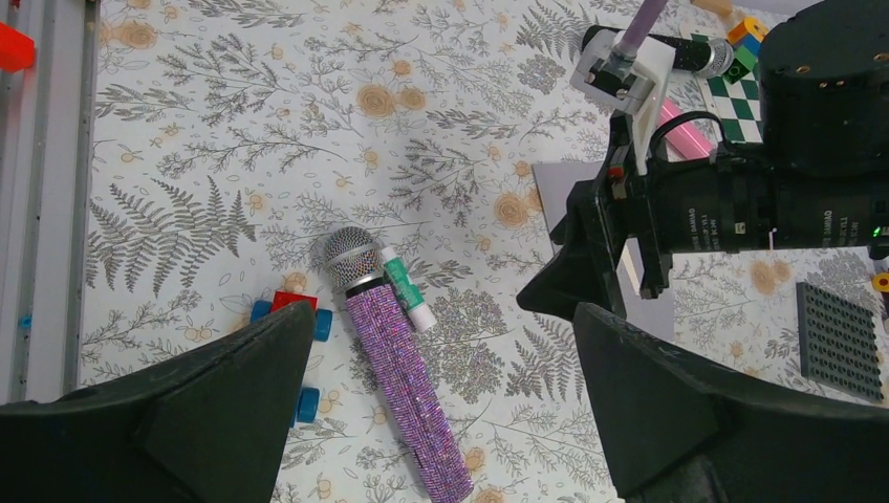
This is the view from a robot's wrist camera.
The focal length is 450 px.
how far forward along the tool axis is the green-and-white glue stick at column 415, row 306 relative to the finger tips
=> approx. 14.2 centimeters
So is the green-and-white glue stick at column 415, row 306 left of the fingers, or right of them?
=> left
